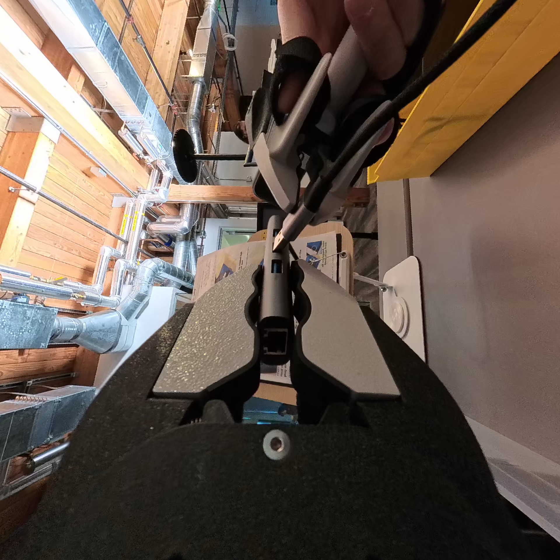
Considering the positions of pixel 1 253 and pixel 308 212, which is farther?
pixel 1 253

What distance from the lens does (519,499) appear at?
12.6 cm

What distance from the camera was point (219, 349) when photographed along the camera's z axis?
0.075m

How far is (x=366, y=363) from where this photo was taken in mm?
72

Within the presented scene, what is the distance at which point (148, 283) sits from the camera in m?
2.741

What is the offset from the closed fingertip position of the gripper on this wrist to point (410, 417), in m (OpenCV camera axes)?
(0.033, 0.043, -0.086)

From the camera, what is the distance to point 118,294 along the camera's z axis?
253.8 cm

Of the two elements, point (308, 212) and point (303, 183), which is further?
point (303, 183)

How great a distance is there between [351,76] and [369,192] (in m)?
3.278

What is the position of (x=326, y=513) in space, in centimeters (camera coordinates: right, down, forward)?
(0.8, 4.0, 4.1)

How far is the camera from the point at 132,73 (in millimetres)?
2290

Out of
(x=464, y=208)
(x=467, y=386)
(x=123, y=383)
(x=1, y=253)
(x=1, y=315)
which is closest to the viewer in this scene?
(x=123, y=383)

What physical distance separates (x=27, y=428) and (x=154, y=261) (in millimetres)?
1752

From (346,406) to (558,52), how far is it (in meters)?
0.364

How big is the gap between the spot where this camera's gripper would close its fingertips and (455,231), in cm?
32.3

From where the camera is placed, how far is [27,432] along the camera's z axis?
64.40 inches

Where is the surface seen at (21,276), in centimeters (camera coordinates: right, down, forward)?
(-196.6, -3.0, 178.7)

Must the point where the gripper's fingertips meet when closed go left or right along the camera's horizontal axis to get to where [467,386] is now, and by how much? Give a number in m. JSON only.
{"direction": "right", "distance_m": 0.238}

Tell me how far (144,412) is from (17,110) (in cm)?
328.6

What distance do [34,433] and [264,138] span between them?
2615 millimetres

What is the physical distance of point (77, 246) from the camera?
272.3cm

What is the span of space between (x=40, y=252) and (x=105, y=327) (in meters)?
0.978

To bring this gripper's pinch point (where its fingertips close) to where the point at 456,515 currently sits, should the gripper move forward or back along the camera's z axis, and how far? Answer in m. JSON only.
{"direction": "back", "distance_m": 0.103}

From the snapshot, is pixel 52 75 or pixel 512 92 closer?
pixel 512 92

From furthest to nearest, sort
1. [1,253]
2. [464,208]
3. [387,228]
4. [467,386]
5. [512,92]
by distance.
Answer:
[1,253] → [387,228] → [464,208] → [467,386] → [512,92]

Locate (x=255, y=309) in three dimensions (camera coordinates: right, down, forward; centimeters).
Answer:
(-1.1, 1.3, 10.0)

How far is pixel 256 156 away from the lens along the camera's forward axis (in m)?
0.137
